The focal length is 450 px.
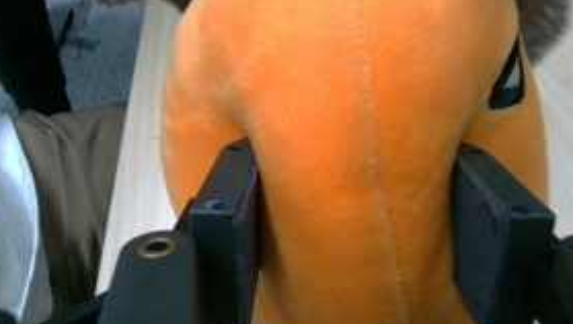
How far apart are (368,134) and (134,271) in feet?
0.139

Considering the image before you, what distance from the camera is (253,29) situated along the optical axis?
8.2 centimetres

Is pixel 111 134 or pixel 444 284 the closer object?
pixel 444 284

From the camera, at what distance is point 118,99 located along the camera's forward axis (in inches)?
45.85

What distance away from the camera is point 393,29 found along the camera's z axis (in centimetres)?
7.4

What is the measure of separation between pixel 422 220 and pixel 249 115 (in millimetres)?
37

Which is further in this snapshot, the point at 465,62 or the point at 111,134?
the point at 111,134

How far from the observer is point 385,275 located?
0.081m

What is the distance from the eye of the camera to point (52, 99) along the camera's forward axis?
1.660ft

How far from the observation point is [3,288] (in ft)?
0.870

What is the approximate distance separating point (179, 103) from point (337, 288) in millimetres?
53

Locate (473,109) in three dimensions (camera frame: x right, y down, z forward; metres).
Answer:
(0.037, -0.010, 0.085)

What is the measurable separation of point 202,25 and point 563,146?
195 mm

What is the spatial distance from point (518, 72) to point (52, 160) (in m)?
0.314

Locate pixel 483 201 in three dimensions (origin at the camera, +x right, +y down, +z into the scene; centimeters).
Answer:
(3.3, 0.7, 7.3)

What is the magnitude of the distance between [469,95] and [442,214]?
2.3cm

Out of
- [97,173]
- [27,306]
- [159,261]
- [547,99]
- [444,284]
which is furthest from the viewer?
[97,173]

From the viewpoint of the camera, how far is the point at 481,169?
8.0 cm

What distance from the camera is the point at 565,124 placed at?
0.217 m

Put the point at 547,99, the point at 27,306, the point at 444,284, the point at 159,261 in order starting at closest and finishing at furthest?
the point at 159,261
the point at 444,284
the point at 547,99
the point at 27,306

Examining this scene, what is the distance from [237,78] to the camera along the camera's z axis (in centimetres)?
8.6

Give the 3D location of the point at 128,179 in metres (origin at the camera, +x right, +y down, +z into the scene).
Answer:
(-0.075, 0.008, 0.216)

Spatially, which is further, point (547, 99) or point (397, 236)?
point (547, 99)
